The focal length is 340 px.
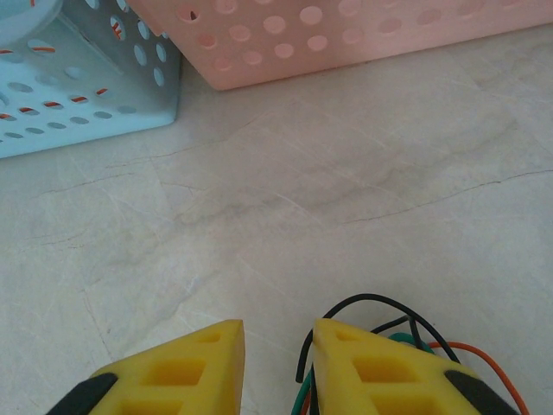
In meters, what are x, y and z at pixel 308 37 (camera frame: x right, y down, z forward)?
(0.015, -0.071, 0.139)

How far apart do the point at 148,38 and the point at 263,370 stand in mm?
156

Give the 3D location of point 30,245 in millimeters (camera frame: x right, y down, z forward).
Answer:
(-137, 21, 191)

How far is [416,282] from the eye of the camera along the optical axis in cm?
12.9

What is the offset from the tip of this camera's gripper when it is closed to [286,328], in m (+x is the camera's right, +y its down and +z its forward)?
(0.004, 0.014, 0.046)

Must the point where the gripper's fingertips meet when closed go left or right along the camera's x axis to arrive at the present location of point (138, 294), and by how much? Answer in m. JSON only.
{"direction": "left", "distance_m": 0.066}

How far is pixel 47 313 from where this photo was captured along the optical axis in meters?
0.175

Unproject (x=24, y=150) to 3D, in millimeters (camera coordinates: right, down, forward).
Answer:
(-149, -35, 203)

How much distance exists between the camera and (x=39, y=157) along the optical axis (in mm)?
209

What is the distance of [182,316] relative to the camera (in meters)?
0.153

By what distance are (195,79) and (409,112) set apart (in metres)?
0.115

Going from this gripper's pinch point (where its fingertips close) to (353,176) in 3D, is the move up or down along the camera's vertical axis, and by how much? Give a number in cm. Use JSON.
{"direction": "up", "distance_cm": 4.9}

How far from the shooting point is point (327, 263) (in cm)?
14.1

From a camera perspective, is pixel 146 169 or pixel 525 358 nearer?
pixel 525 358

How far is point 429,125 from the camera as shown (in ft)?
0.473

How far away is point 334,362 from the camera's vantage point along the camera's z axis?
0.217 ft

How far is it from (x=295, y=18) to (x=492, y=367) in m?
0.143

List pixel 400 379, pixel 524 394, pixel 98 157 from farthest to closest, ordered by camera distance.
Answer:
1. pixel 98 157
2. pixel 524 394
3. pixel 400 379

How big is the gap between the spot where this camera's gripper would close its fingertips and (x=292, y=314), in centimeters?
4.8

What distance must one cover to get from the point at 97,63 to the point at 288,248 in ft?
0.348

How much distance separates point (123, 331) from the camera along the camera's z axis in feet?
0.522

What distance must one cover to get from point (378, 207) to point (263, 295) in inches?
2.39

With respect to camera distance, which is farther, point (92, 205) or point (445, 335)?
point (92, 205)

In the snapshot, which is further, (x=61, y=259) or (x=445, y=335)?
(x=61, y=259)

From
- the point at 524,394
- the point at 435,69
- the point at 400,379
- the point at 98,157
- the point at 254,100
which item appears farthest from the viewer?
the point at 98,157

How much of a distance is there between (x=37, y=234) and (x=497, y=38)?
0.827 ft

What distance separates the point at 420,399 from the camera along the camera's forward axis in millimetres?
57
